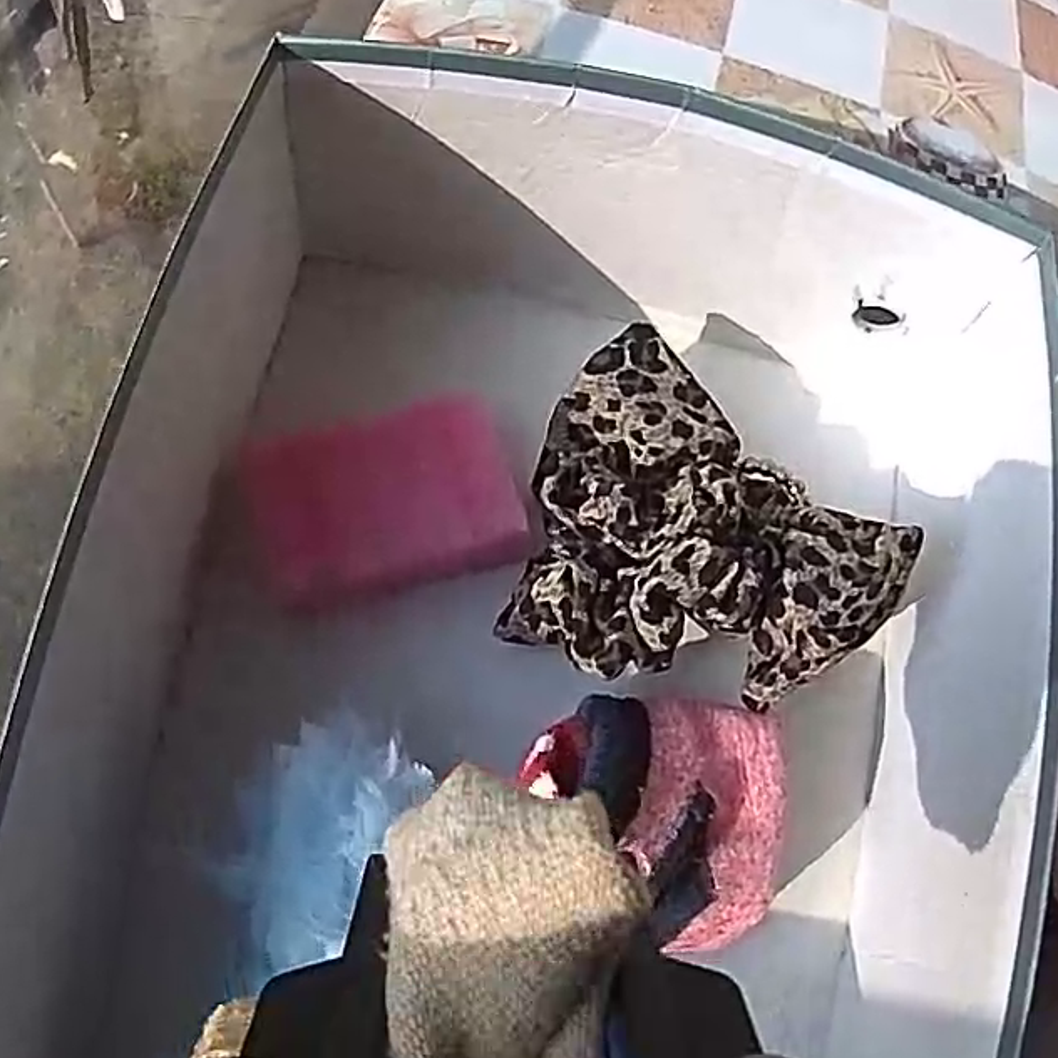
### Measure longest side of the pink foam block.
My estimate is 7.0 cm.

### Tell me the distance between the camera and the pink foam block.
27.2 cm or so.

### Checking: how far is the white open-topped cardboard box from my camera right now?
Estimated at 28.9 cm.

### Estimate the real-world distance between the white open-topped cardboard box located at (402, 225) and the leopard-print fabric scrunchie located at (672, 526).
About 12.4 cm.

